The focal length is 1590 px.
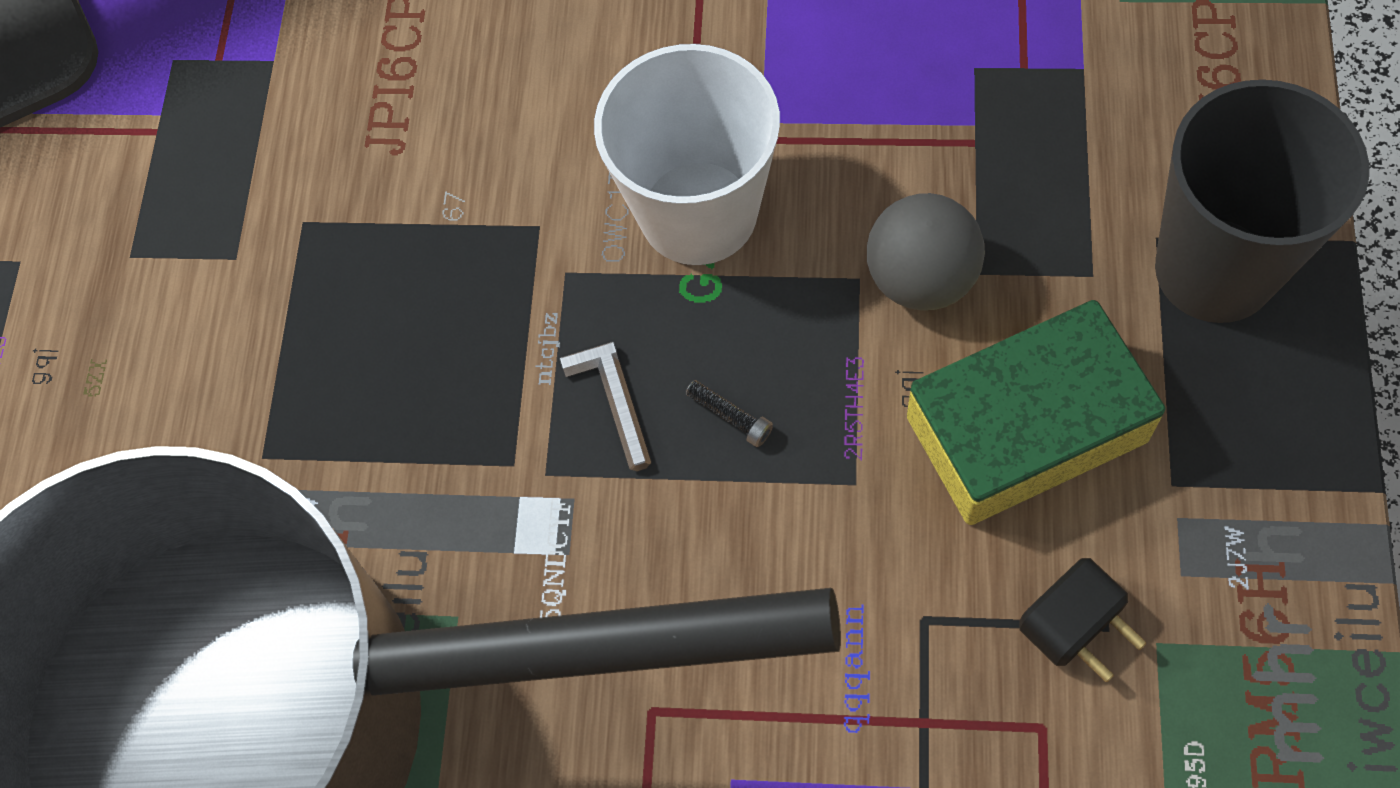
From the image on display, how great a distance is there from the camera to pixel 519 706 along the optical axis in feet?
2.137

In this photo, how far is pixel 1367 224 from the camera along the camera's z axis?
1.624 meters

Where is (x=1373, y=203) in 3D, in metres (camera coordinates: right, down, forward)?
(0.689, -0.195, 1.633)

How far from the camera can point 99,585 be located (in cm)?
67.2

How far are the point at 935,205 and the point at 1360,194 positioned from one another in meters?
0.166

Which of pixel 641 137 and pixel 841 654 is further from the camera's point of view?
pixel 641 137

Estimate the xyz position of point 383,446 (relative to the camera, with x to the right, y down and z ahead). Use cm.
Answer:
(-13.9, 2.3, 70.0)

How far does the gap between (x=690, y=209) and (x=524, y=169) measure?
0.126m

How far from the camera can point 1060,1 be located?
769mm

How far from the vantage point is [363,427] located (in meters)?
0.704

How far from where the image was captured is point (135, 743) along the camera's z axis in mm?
651

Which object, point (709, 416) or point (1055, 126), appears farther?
point (1055, 126)

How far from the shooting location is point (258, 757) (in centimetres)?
64.6

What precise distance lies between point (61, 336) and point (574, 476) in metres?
0.250

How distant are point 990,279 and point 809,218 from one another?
8.7 centimetres

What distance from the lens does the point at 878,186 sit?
2.413 ft

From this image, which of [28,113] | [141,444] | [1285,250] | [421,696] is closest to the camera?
[1285,250]
